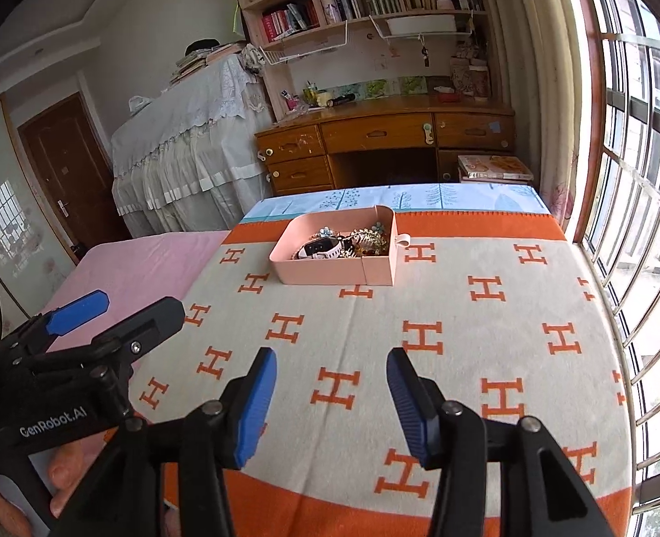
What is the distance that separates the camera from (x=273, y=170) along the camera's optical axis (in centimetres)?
134.0

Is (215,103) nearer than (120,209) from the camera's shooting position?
Yes

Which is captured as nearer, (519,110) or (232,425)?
(232,425)

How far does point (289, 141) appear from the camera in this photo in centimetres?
120.1

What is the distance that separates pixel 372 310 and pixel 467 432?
10.89 inches

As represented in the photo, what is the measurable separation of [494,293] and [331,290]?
217mm

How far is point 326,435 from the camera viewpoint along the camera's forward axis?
0.758 feet

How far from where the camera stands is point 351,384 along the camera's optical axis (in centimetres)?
26.8

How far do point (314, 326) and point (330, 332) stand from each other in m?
0.025

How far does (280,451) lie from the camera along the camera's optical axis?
226 mm

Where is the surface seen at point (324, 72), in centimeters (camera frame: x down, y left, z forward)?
(-116.5, 3.6, 135.5)

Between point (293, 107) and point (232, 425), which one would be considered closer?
point (232, 425)

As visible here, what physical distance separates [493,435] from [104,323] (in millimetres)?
1030

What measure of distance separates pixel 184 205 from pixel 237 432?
1737mm

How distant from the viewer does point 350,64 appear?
1286 mm

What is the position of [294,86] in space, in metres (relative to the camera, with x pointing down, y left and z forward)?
(-1.129, 0.222, 1.454)

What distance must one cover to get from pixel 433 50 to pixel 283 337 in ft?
5.190

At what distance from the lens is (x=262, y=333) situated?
352 millimetres

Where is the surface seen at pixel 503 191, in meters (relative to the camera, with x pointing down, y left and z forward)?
(-0.160, -0.353, 0.472)

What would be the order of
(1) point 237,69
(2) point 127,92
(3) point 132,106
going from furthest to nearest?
1. (2) point 127,92
2. (3) point 132,106
3. (1) point 237,69

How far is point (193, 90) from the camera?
1.228m

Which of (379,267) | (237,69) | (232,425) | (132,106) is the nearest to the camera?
(232,425)

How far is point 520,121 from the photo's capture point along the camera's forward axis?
778 mm
